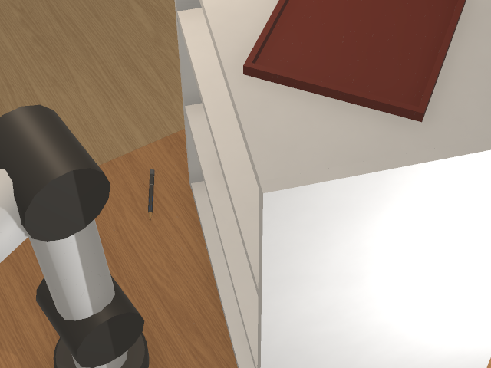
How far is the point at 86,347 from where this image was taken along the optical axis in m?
1.251

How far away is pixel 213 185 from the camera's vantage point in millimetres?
1374

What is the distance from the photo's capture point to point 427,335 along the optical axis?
1.181 metres

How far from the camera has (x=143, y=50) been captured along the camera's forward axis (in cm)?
274.2

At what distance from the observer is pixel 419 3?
104.2 cm

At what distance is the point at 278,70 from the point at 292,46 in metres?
0.050

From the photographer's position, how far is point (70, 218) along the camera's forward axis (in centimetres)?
105.2

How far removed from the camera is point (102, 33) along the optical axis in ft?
9.143

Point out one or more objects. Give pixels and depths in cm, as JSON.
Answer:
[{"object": "pencil", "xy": [151, 193], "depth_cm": 161.5}]

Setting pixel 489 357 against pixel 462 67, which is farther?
pixel 489 357

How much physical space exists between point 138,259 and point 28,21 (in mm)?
1490

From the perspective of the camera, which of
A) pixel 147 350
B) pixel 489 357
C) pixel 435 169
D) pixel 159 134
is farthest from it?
pixel 159 134

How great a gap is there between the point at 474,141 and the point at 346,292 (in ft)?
0.773

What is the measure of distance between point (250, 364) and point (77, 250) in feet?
1.287

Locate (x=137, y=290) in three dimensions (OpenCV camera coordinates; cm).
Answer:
(-16.9, 16.6, 150.4)

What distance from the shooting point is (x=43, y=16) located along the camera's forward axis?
2834mm

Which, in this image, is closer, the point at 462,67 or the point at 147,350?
the point at 462,67

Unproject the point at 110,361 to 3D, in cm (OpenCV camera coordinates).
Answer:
(-18.5, 24.2, 131.2)
